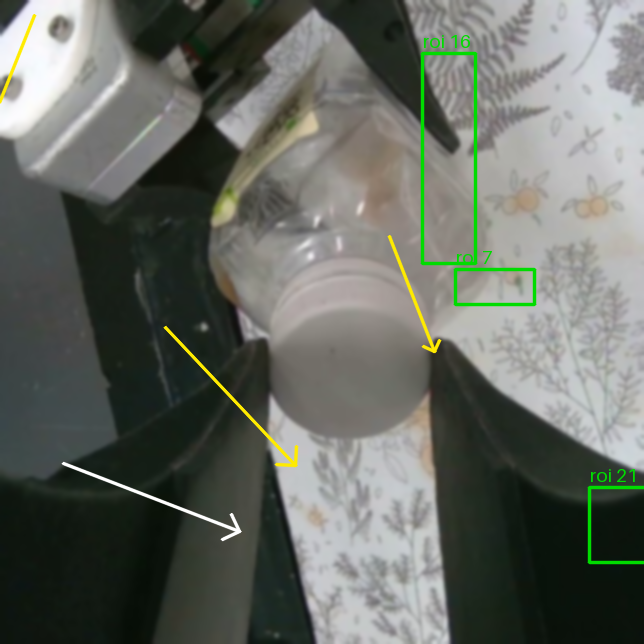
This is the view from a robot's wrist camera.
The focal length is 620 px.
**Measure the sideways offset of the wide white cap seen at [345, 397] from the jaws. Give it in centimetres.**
left: 0.2

